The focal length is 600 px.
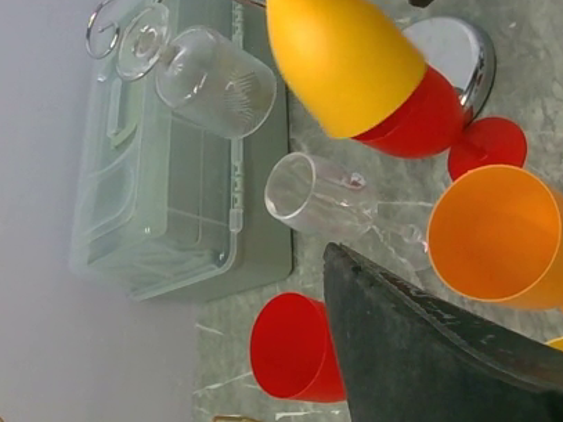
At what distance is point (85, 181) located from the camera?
29.25 inches

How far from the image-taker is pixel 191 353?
83.3cm

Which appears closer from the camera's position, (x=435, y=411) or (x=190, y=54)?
(x=435, y=411)

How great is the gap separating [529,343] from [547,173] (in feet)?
1.624

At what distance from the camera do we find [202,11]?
0.752 metres

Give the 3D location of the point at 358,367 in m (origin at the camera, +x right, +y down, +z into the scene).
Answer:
(0.015, 0.031, 0.127)

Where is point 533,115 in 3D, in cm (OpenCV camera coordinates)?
(21.9, -8.6, 57.3)

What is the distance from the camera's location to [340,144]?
28.92 inches

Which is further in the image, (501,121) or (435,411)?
(501,121)

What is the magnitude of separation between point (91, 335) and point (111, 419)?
106 mm

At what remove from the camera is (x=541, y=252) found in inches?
17.92

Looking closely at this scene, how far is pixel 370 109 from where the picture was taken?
0.450m

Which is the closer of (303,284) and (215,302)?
(303,284)

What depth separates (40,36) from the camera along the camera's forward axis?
79.4cm

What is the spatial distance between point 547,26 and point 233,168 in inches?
13.14

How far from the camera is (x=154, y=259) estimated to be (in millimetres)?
652

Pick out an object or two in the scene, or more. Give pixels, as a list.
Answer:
- yellow glass [334,50]

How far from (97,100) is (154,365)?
0.366 m
